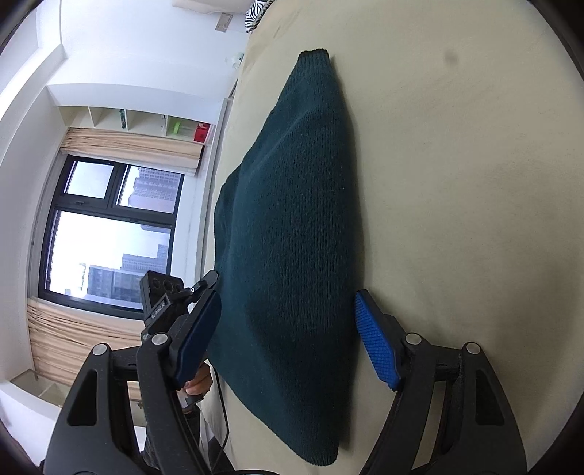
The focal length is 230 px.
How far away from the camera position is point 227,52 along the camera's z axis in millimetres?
1319

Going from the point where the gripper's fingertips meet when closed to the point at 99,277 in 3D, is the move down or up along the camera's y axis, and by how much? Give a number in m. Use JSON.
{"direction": "down", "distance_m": 0.393}

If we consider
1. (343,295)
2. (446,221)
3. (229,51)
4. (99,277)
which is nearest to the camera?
(446,221)

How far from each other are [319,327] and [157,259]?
2.558 metres

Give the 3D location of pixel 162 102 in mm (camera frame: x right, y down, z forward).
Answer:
(-1084, -1164, 1494)

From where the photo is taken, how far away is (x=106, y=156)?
177.9 centimetres

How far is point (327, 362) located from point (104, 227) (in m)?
2.660

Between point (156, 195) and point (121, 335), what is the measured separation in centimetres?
158.1

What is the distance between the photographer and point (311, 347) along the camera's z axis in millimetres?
111

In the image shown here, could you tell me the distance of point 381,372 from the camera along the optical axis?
65mm

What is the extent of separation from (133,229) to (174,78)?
5.237 ft

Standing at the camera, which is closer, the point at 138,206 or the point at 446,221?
the point at 446,221

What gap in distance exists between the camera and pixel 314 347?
0.111m

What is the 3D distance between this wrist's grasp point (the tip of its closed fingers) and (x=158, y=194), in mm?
2610

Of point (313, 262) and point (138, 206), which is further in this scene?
point (138, 206)

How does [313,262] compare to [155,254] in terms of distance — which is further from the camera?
[155,254]

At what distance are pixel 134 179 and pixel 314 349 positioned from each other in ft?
8.938

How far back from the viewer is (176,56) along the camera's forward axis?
1.244m

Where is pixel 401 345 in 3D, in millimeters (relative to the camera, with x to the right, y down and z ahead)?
(41, 39, 66)

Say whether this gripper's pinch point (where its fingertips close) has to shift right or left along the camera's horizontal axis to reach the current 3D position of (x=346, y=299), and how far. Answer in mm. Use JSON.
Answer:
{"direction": "right", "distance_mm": 29}

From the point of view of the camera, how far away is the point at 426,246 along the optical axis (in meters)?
0.083

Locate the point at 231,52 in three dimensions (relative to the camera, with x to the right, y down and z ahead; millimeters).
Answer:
(-442, -1467, 1326)

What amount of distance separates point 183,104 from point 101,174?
1322mm

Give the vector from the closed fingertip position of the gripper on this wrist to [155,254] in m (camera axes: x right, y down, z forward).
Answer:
(-1.455, 0.159, 2.069)

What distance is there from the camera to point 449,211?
74 millimetres

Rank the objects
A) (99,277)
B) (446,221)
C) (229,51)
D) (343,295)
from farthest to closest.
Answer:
(99,277) > (229,51) > (343,295) > (446,221)

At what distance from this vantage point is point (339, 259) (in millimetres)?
114
